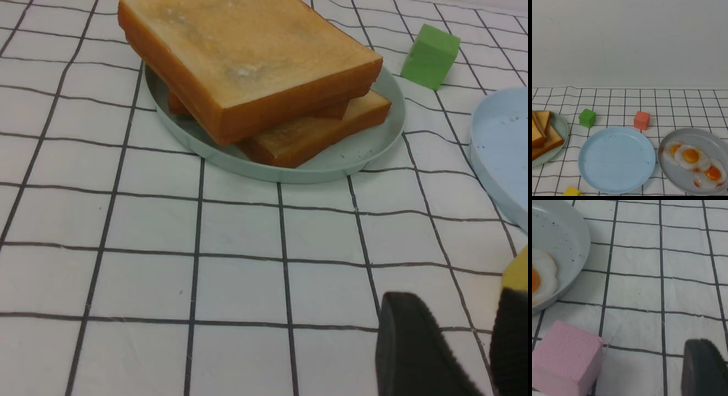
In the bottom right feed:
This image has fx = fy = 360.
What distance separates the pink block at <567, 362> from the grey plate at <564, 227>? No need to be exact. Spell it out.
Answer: seven inches
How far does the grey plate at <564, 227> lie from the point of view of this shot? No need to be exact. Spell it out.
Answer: fourteen inches
